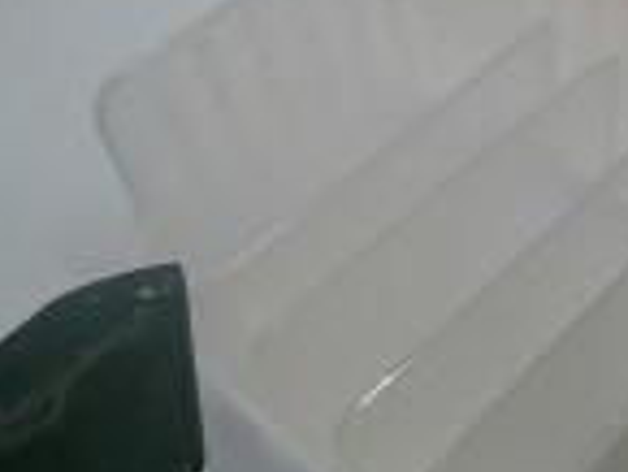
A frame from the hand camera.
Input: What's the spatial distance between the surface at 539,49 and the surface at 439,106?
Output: 4.1 cm
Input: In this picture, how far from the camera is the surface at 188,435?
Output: 8.9 cm
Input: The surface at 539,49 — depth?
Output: 26.5 cm
